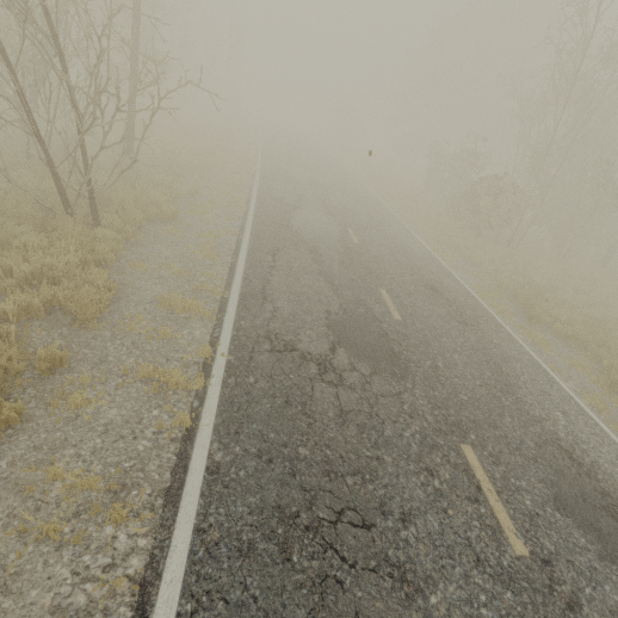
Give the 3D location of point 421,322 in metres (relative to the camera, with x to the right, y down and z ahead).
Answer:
(2.56, 0.31, 8.83)

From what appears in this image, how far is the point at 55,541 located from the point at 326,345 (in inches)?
181

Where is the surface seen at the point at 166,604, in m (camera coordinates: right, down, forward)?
(-1.14, 2.36, 3.02)

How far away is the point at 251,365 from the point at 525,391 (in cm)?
540

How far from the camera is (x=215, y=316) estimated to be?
275 inches

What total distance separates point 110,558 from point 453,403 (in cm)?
520

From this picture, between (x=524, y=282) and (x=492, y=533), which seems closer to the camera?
(x=492, y=533)

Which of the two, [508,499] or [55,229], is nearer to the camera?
[508,499]

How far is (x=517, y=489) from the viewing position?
5118mm

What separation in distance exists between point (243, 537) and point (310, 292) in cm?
562

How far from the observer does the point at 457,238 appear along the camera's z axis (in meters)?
18.7

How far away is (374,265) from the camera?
11.4 metres

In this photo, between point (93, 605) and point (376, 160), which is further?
point (376, 160)

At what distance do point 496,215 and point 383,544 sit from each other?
19.7 metres

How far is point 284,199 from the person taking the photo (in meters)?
15.6

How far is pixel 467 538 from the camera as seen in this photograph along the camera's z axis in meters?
4.24

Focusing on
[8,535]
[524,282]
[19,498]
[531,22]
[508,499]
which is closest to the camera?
[8,535]

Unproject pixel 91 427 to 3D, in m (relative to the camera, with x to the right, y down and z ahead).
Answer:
(-2.52, 1.37, 4.34)

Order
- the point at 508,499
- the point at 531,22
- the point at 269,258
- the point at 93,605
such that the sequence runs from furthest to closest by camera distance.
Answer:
the point at 531,22 → the point at 269,258 → the point at 508,499 → the point at 93,605

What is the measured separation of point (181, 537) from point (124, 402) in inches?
77.8

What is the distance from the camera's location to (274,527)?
376cm

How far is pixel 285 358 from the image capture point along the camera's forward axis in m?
6.22
